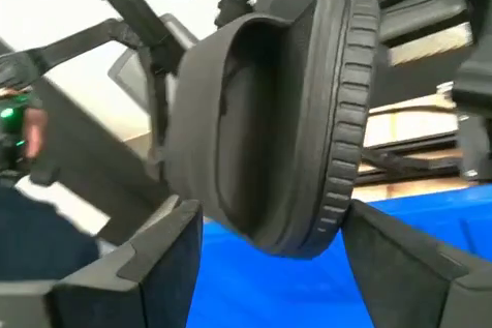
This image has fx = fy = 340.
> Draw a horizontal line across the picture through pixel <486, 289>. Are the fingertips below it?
No.
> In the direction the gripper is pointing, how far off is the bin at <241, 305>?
22.1 centimeters.
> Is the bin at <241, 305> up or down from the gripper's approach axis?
Down.
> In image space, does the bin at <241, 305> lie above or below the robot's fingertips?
Below.
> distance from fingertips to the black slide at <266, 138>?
2.7 centimeters.
